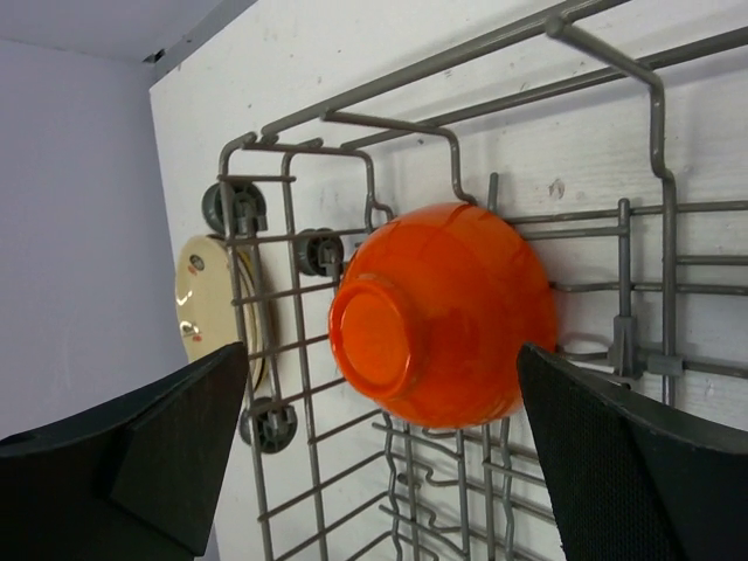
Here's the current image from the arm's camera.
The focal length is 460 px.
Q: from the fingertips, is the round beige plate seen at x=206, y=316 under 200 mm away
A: no
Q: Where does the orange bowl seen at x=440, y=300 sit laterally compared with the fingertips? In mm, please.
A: right by 23 mm
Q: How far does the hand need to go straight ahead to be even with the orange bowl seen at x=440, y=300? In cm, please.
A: 2.9 cm
